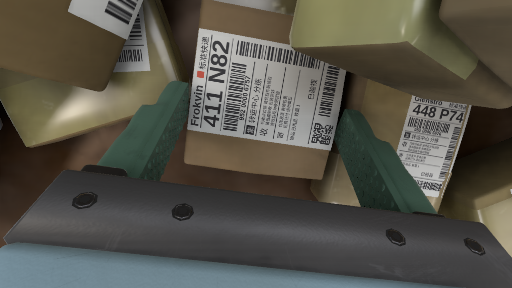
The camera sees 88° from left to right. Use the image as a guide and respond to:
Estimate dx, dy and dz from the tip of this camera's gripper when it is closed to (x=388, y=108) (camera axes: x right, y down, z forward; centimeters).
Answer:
(7.4, -0.3, 0.9)

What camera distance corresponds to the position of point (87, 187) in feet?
0.197

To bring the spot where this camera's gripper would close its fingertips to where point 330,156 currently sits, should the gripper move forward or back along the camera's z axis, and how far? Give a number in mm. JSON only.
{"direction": "forward", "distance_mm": 19}

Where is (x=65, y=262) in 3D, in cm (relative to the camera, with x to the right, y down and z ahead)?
(-3.3, 2.0, 4.6)

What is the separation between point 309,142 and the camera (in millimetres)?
154

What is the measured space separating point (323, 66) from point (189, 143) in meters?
0.085

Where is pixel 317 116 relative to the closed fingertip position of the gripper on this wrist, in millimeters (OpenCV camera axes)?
(29, 3, -1)

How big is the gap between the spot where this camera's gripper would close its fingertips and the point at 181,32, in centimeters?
8.4

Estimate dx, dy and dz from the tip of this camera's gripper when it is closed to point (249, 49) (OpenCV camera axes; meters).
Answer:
(-0.009, -0.031, -0.011)

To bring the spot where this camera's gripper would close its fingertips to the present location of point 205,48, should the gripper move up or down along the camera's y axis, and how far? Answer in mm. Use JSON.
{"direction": "up", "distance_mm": 31}

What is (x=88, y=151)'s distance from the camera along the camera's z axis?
7.57 inches

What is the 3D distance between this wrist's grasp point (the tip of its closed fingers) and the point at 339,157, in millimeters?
56

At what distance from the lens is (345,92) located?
0.164 meters

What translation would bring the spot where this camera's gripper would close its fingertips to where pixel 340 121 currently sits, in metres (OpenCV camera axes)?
(0.043, 0.006, 0.002)

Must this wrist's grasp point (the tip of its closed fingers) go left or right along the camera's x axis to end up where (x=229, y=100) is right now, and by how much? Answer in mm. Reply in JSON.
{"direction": "left", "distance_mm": 20}

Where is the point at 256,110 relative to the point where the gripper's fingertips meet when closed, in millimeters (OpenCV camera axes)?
(-5, 0, -4)

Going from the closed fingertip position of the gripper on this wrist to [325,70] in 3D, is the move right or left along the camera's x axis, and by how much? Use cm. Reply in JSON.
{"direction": "right", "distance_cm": 3.2}

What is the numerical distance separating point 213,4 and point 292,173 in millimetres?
101

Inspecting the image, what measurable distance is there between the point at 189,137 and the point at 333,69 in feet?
0.288

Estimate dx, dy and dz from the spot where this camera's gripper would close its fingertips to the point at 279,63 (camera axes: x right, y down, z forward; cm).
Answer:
(0.7, -2.5, -0.8)
